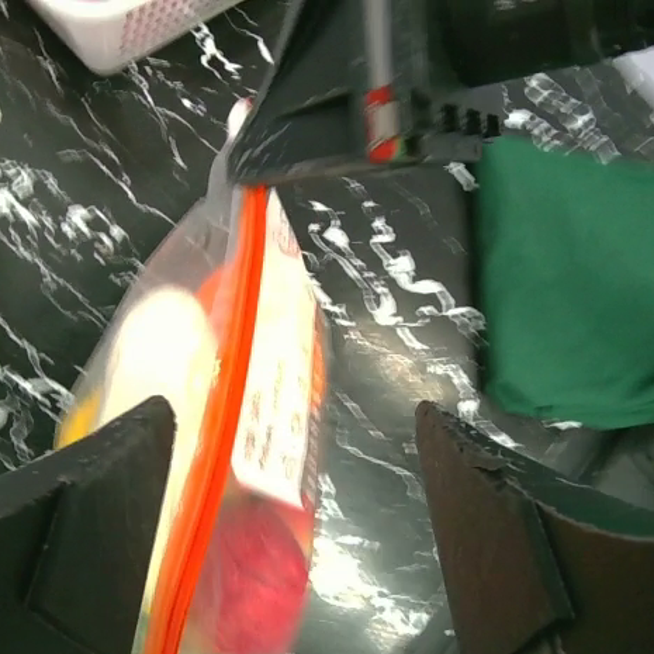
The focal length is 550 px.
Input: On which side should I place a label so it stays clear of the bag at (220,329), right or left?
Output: Right
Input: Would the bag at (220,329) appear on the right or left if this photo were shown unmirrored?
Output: Left
